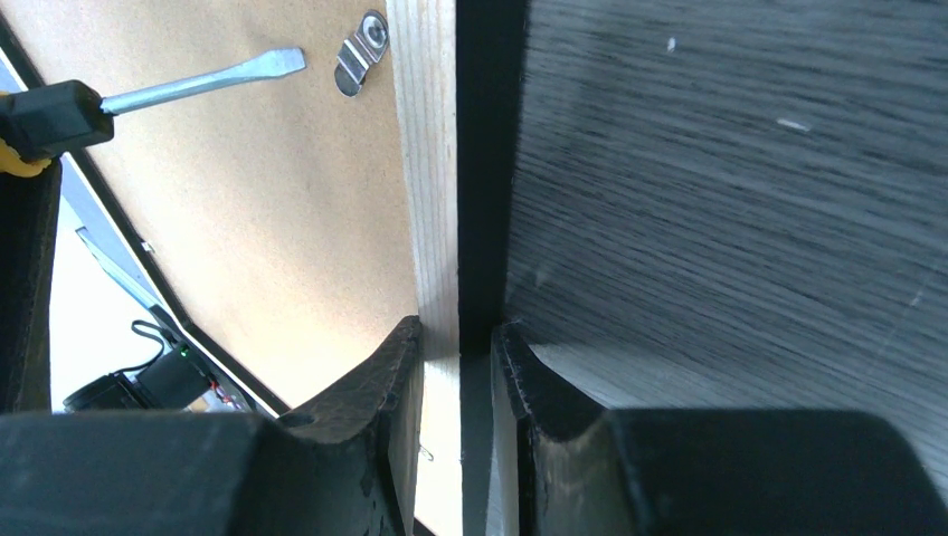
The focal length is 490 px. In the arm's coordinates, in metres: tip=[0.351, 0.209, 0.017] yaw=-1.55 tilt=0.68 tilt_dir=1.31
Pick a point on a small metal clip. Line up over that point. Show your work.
Small metal clip: at (367, 44)
Going straight down, the gripper lands at: (458, 332)
Error right in the image ≈ -0.017 m
Error up in the image ≈ 0.081 m
Image right, in the arm's axes = (cos(yaw), sin(yaw)) = (cos(-1.55), sin(-1.55)) = (0.021, -1.000)
Image up, in the arm's axes = (-sin(yaw), cos(yaw)) = (1.000, 0.021)
Move = error right × image right + error up × image up = -0.017 × (0.021, -1.000) + 0.081 × (1.000, 0.021) = (0.081, 0.019) m
Target = tip + move = (0.351, 0.209) + (0.081, 0.019) = (0.432, 0.228) m
Length of the move = √(0.081² + 0.019²) = 0.083 m
Lined up before the move (within 0.02 m)? 0.083 ≥ 0.02, so no
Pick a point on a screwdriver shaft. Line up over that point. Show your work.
Screwdriver shaft: at (277, 61)
Going straight down, the gripper lands at: (458, 332)
Error right in the image ≈ -0.047 m
Error up in the image ≈ 0.074 m
Image right, in the arm's axes = (cos(yaw), sin(yaw)) = (cos(-1.55), sin(-1.55)) = (0.021, -1.000)
Image up, in the arm's axes = (-sin(yaw), cos(yaw)) = (1.000, 0.021)
Move = error right × image right + error up × image up = -0.047 × (0.021, -1.000) + 0.074 × (1.000, 0.021) = (0.073, 0.049) m
Target = tip + move = (0.351, 0.209) + (0.073, 0.049) = (0.424, 0.258) m
Length of the move = √(0.073² + 0.049²) = 0.088 m
Lined up before the move (within 0.02 m)? 0.088 ≥ 0.02, so no
